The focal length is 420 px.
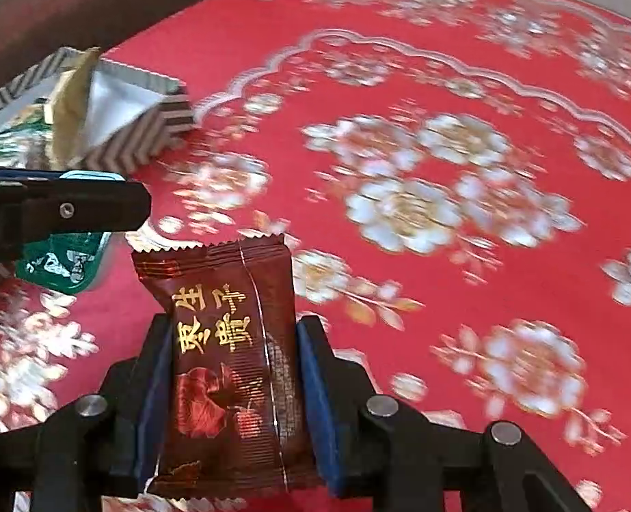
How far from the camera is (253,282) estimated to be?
119 millimetres

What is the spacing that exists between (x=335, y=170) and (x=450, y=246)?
82 mm

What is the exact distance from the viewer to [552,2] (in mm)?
397

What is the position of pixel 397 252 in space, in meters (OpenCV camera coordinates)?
(0.041, -0.001, 0.206)

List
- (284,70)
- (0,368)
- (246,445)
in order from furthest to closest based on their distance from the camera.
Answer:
(284,70), (0,368), (246,445)

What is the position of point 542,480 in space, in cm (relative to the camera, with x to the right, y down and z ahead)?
(4.4, 4.2, 6.1)

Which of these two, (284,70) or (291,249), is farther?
(284,70)

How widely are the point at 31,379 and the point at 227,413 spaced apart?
0.142 meters

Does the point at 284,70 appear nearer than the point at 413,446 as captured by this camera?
No

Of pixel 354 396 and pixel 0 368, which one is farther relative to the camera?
pixel 0 368

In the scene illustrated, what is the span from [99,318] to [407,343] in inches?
5.89

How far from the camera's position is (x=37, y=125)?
0.235 metres

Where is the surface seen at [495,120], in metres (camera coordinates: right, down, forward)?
(0.128, -0.088, 0.262)

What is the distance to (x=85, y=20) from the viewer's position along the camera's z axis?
52.6cm

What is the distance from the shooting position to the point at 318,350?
10.1 cm

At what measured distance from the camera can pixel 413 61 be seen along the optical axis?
0.315 meters

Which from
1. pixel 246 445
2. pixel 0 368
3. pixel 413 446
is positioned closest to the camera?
pixel 413 446

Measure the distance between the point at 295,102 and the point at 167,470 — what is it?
0.850 feet

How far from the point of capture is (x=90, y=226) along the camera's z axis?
0.123 m

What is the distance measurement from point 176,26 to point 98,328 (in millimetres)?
386

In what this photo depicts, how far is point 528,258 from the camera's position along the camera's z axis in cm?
19.6

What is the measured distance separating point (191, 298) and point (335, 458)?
0.204 ft

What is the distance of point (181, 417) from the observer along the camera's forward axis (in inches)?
3.82
